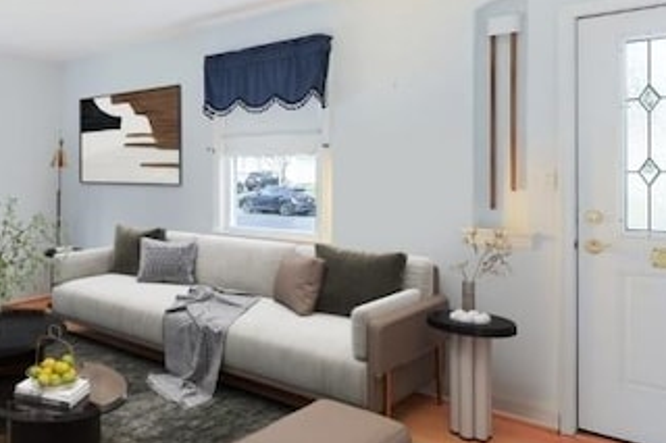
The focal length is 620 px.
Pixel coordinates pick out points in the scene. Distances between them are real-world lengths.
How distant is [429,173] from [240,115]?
162 centimetres

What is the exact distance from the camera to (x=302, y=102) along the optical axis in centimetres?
428

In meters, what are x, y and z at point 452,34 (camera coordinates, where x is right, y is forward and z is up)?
(0.68, 3.80, 1.13)

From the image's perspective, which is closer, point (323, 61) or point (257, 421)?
point (257, 421)

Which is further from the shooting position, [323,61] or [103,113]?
[103,113]

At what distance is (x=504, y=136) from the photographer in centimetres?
370

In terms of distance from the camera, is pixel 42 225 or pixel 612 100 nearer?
pixel 612 100

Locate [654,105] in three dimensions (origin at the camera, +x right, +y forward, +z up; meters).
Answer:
(1.52, 3.34, 0.59)

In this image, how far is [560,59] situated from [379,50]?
42.1 inches

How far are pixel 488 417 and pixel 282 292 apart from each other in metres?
1.36

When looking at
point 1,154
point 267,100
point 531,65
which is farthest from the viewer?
point 1,154

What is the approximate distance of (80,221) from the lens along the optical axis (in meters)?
5.94

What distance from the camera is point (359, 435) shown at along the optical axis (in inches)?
90.6

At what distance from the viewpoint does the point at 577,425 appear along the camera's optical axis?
3.60m

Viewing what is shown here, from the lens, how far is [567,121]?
11.5 feet

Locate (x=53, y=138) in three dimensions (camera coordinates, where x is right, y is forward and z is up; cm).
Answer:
(-291, 596, 86)

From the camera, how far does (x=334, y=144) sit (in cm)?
431

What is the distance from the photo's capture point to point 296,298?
3.92 meters

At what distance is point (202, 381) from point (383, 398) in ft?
3.51

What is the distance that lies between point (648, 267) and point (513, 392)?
0.97 metres

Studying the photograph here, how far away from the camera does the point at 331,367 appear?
130 inches

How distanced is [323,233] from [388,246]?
1.66 ft

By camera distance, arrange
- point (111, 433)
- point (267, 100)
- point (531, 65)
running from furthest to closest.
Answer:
point (267, 100), point (531, 65), point (111, 433)
